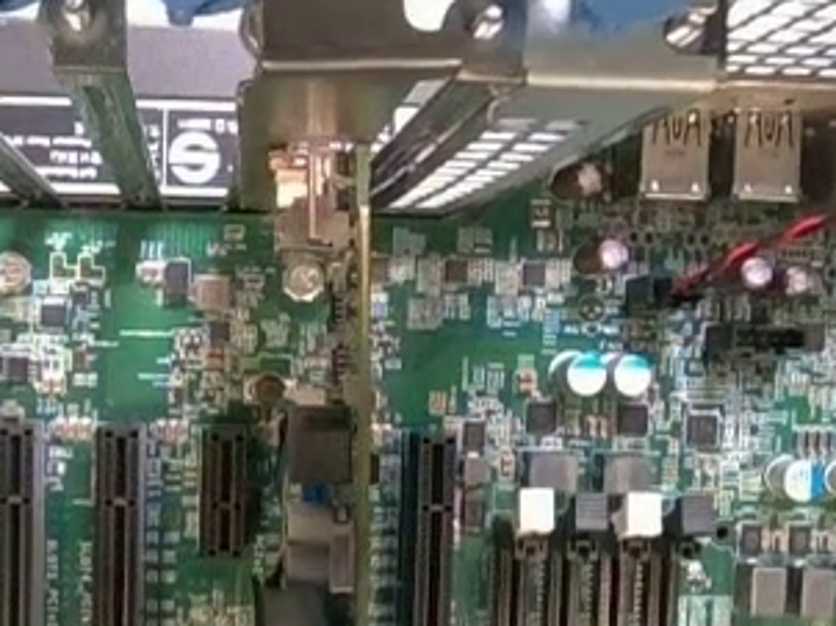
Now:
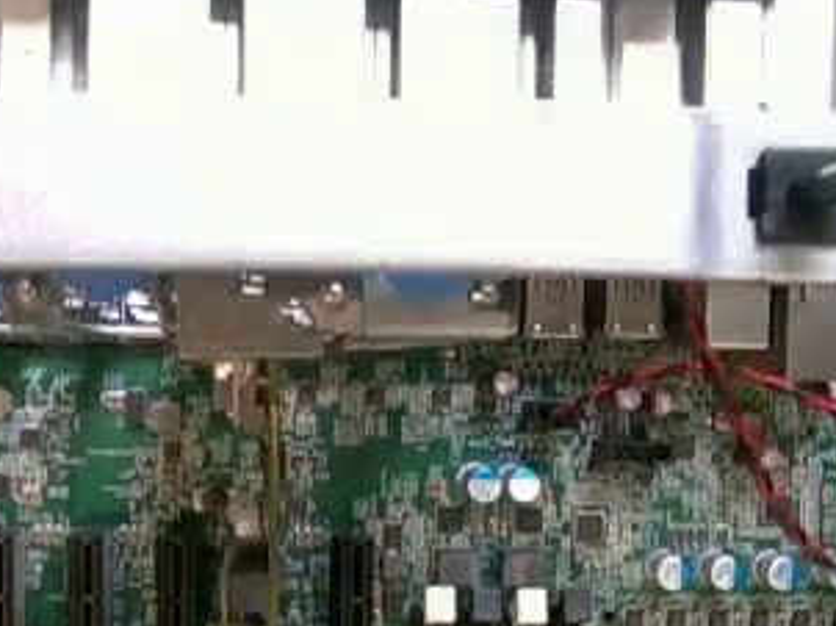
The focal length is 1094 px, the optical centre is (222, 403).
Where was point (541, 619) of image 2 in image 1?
[653, 529]
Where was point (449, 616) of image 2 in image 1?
[546, 524]
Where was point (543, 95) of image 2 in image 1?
out of view
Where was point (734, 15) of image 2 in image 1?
out of view
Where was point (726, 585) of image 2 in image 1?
out of view
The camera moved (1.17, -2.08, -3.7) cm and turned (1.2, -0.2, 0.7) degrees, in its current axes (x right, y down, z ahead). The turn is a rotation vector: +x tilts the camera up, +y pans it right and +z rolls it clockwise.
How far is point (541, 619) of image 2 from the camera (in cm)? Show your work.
In image 1: (653, 529)
Lens distortion: small
Without the rotation = (653, 529) rotated by (-1.2, 0.2, -0.7) degrees = (660, 547)
Disparity in x = 660 - 541 = 119 px
Pixels from centre = 660 - 222 = 438 px
Depth = (focal length * move right - pixels from centre * move ahead) / disparity = (1094 * 1.17 - 438 * (-3.7)) / 119 = (1279.98 - (-1620.6)) / 119 = 2900.58 / 119 = 24.4 cm
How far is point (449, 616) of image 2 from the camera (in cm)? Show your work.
In image 1: (546, 524)
Lens distortion: small
Without the rotation = (546, 524) rotated by (-1.2, 0.2, -0.7) degrees = (553, 543)
Disparity in x = 553 - 449 = 104 px
Pixels from centre = 553 - 222 = 331 px
Depth = (focal length * move right - pixels from centre * move ahead) / disparity = (1094 * 1.17 - 331 * (-3.7)) / 104 = (1279.98 - (-1224.7)) / 104 = 2504.68 / 104 = 24.1 cm
